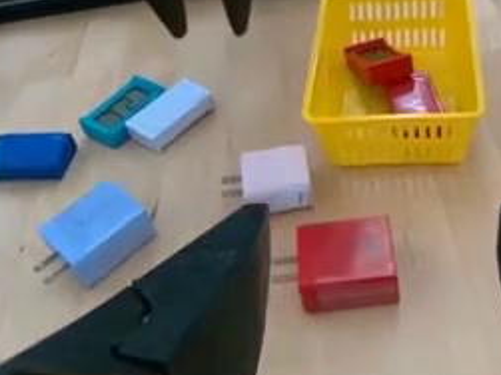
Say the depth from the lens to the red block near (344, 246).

14.4 inches.

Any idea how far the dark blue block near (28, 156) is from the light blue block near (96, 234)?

4.6 inches.

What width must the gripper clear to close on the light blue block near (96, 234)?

2.1 inches.

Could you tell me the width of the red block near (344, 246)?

2.1 inches.

